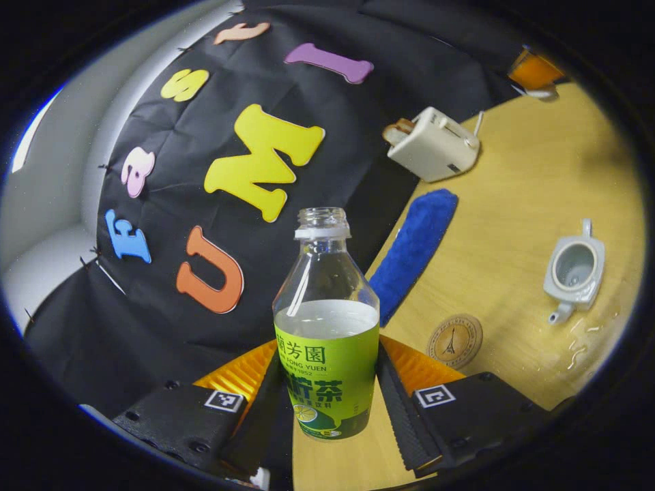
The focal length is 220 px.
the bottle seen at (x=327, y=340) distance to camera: 85 millimetres
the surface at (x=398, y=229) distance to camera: 540 millimetres
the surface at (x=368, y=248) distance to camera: 569 millimetres
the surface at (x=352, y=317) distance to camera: 93 millimetres
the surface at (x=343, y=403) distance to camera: 86 millimetres
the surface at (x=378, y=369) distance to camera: 104 millimetres
